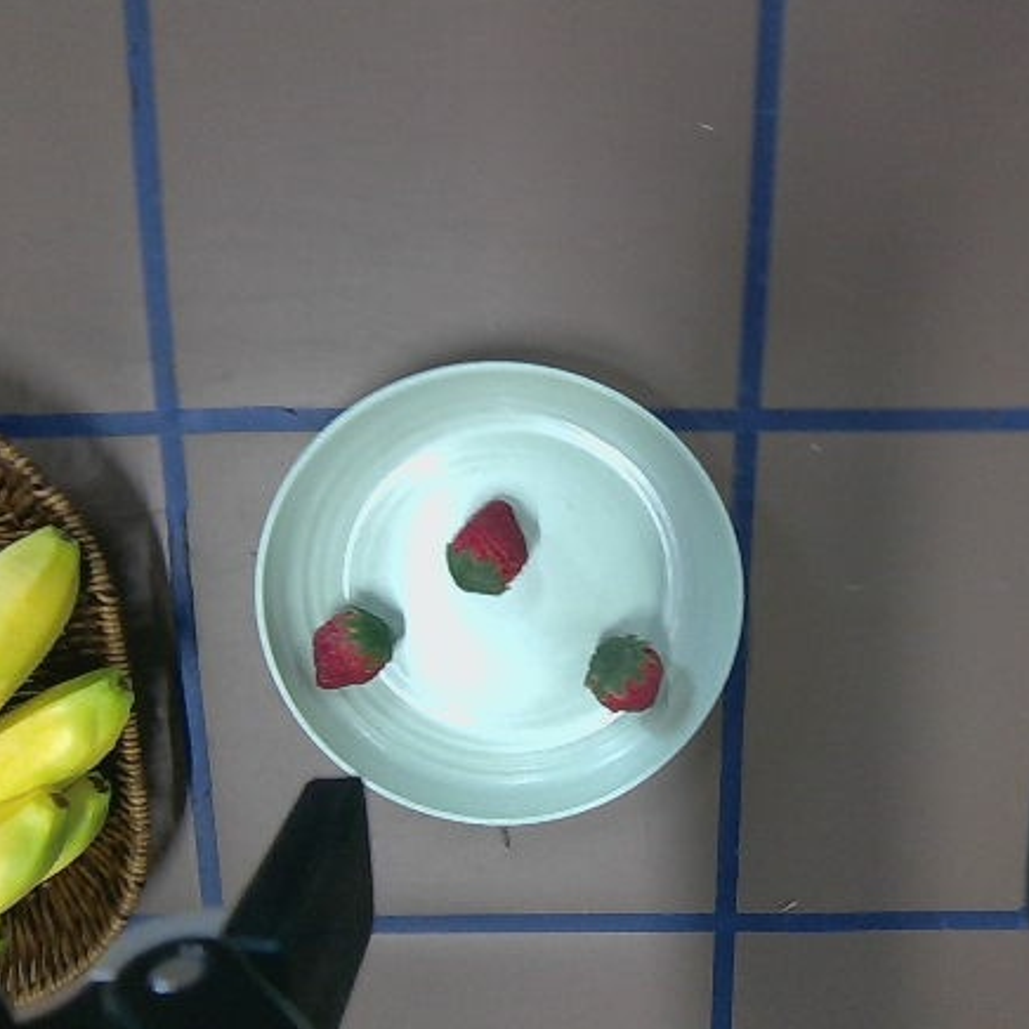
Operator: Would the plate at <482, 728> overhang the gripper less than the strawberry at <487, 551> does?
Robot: no
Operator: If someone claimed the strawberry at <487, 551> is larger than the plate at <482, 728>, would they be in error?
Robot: yes
